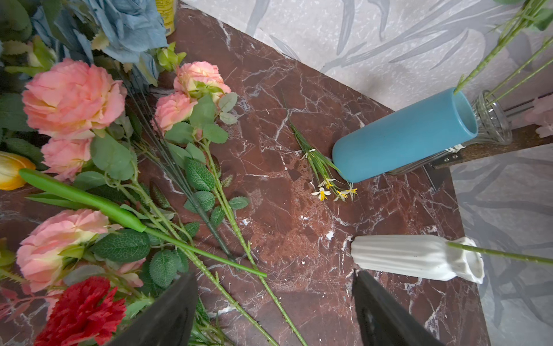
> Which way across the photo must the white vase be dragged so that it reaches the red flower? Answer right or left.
Left.
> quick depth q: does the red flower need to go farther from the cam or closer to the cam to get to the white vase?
Farther.
